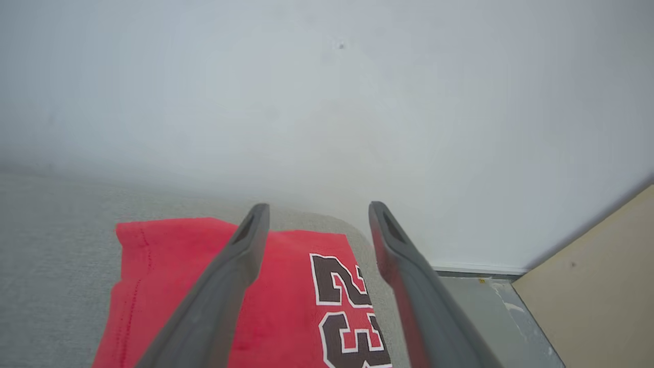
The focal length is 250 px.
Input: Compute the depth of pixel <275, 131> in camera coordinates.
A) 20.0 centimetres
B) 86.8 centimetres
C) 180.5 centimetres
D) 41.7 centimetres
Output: D
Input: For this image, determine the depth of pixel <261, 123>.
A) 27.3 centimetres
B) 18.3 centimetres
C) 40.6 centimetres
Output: C
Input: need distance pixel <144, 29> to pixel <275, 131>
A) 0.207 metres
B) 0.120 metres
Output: A
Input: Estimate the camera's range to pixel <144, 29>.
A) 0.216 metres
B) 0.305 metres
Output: B
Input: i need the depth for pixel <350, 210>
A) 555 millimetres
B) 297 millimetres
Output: A
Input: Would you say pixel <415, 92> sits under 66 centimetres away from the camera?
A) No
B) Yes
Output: B
